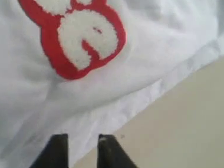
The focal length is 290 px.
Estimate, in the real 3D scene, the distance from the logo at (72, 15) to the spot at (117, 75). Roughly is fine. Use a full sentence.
The logo at (72, 15) and the spot at (117, 75) are 6 cm apart.
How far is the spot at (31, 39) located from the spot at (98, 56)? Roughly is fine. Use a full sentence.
The spot at (31, 39) and the spot at (98, 56) are 5 cm apart.
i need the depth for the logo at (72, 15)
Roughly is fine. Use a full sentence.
In camera coordinates, the logo at (72, 15) has a depth of 19 cm.
